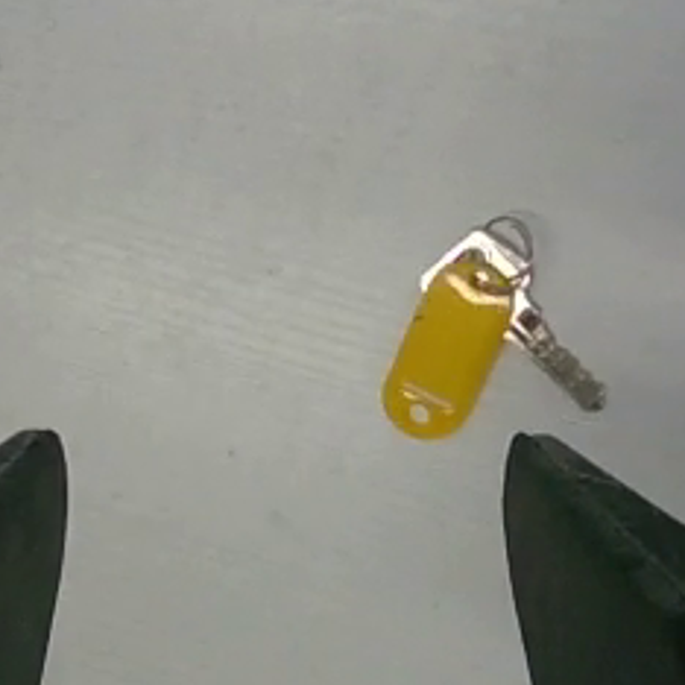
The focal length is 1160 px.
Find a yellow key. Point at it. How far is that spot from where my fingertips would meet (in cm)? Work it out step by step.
Where the fingertips would meet: at (281, 452), depth ~ 14.9 cm
Yellow key: at (458, 332), depth ~ 28.7 cm
Forward = object depth - fingertip depth = 28.7 - 14.9 = 13.8 cm
Right of the fingertips ~ 4.1 cm
Down from the fingertips ~ -1.2 cm
Straight-line distance = sqrt(forward**2 + right**2 + down**2) = sqrt(13.8**2 + 4.1**2 + (-1.2)**2) = 14.4 cm
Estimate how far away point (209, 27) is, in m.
0.290
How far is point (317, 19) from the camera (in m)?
0.282
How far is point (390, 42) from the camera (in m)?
0.279
